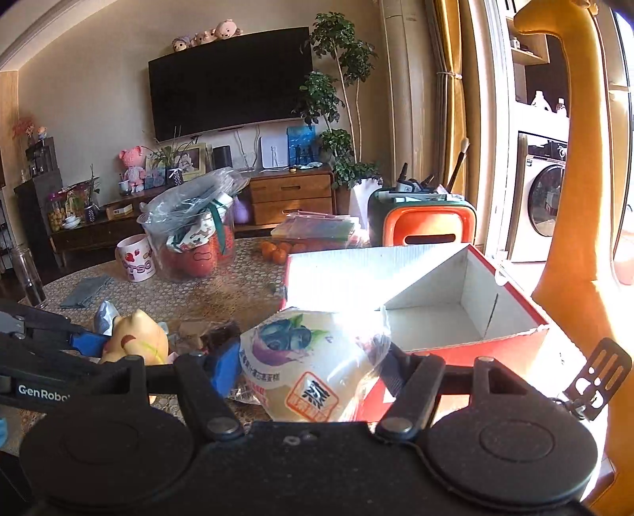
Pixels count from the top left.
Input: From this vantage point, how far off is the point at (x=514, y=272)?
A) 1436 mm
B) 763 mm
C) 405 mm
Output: A)
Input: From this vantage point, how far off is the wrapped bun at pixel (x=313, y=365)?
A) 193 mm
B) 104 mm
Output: B)
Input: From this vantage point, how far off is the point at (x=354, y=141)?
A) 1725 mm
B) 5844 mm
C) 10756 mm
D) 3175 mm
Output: A)
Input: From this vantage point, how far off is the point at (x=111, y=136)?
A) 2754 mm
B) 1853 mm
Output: B)
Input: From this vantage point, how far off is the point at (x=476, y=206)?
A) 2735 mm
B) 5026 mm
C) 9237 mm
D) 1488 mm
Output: D)
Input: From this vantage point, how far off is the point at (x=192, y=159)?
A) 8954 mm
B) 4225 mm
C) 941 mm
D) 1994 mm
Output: D)
